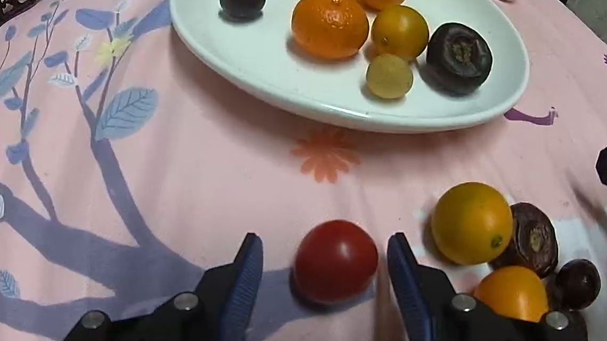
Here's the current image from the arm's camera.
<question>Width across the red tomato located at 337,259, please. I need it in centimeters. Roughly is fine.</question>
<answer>3 cm</answer>
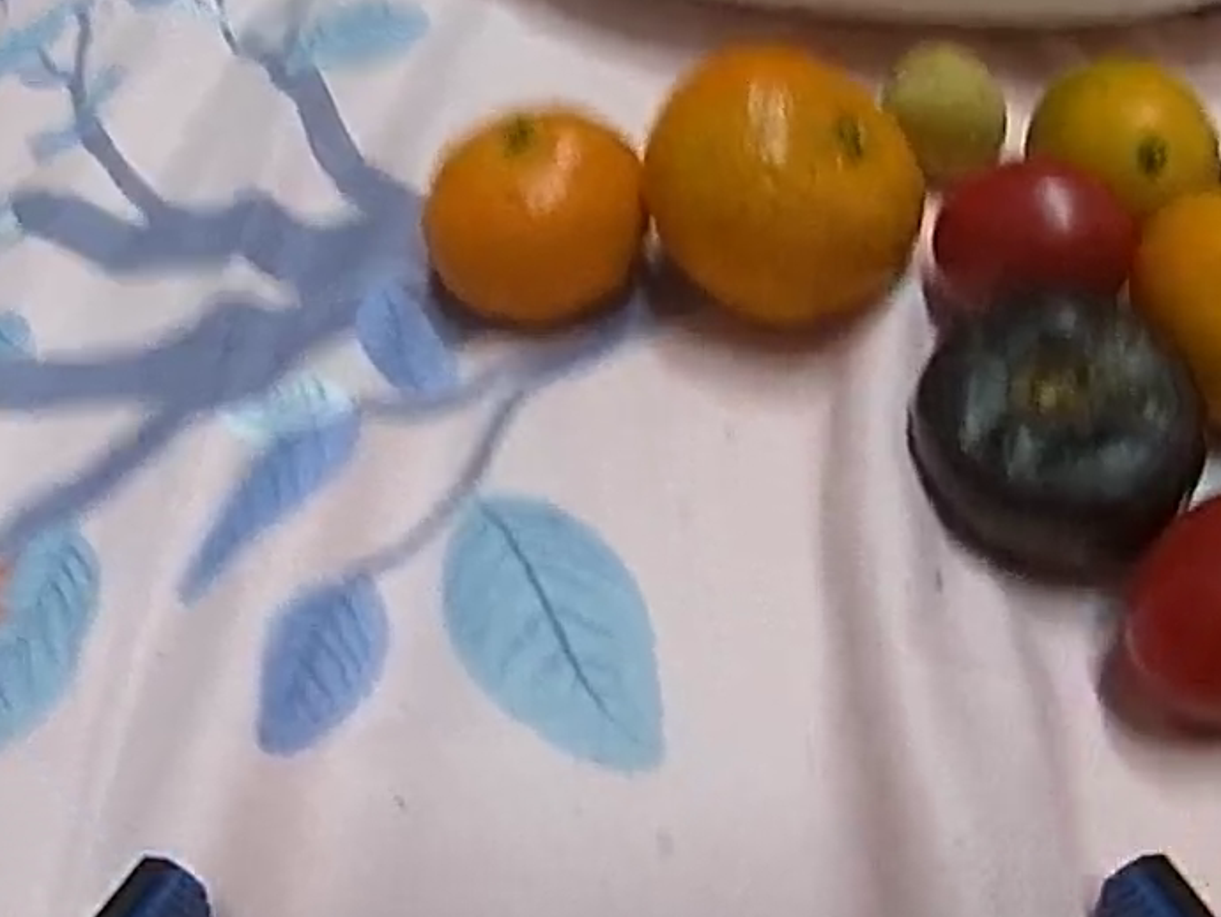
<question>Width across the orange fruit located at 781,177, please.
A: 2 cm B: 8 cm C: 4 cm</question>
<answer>C</answer>
